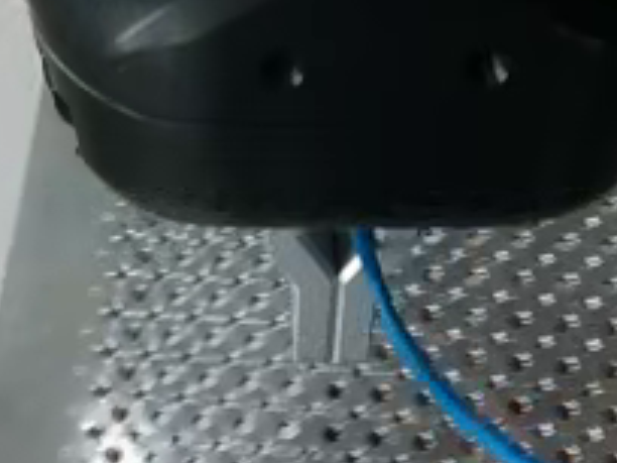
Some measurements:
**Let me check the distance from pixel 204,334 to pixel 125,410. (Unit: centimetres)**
5.1

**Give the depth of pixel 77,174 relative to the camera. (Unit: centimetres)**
47.5

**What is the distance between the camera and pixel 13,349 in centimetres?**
43.9

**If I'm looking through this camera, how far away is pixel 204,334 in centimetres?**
43.4

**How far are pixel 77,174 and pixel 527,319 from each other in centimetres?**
23.7

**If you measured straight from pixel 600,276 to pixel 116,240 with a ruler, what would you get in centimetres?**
23.2

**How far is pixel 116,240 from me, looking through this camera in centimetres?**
45.8

